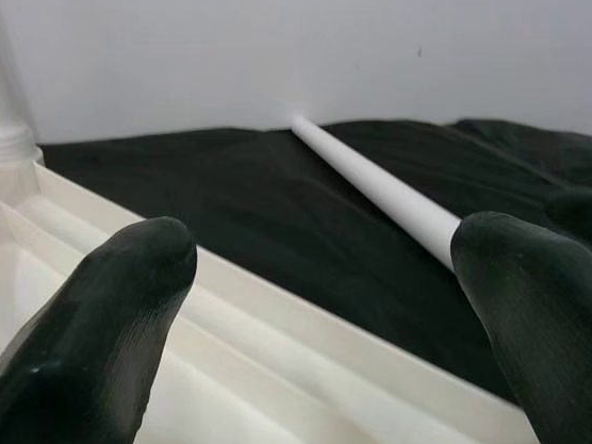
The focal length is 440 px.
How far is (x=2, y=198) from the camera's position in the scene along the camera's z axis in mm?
347

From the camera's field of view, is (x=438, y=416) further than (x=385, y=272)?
No

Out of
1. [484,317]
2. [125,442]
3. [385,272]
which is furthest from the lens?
[385,272]

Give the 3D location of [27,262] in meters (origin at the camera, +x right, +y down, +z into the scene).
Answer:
(-0.191, 0.029, 0.302)

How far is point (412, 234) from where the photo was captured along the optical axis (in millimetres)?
381

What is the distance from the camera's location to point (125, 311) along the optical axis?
0.219 feet

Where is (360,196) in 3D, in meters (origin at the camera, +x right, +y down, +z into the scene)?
(0.066, -0.026, 0.454)

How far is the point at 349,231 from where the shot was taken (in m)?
0.39

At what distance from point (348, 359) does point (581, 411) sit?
197 millimetres

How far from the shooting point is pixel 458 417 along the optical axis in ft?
0.70

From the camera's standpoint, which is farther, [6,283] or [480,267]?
[6,283]

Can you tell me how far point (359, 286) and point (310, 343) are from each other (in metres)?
0.08

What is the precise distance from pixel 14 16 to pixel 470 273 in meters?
0.56

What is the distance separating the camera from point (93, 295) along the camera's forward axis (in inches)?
2.58

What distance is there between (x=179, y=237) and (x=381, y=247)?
11.78 inches

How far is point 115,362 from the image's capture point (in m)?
0.06

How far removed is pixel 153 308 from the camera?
2.98 inches
